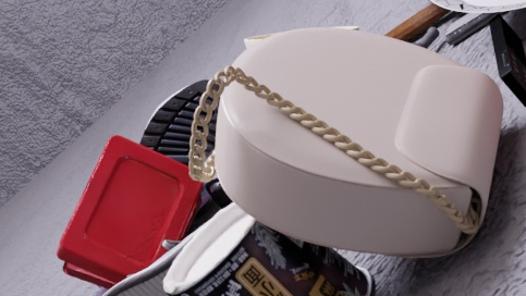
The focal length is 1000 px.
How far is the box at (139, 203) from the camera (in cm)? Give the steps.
Endpoints: (163, 155), (99, 286)
Actual size ≈ 16.8 cm
Size in pixels = sqrt((163 - 99)^2 + (286 - 155)^2) = 146 px
Depth = focal length * actual size / size in pixels = 1000 * 16.8 / 146 = 115.1 cm
